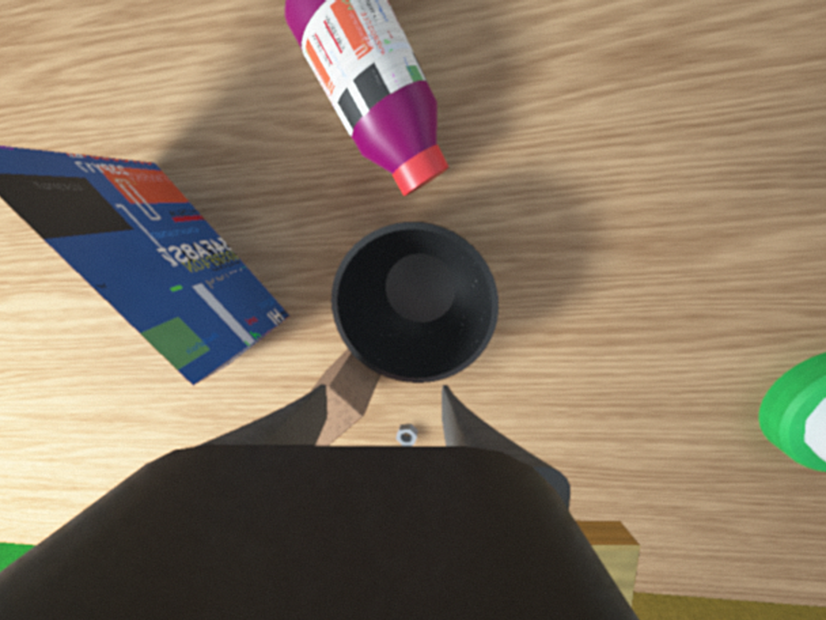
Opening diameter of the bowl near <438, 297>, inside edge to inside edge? 3.6 inches
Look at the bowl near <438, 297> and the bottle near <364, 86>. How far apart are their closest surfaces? 0.6 inches
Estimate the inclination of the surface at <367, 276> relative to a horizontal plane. 55°
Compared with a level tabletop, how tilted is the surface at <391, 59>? 34°
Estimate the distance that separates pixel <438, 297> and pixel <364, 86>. 5.2 inches
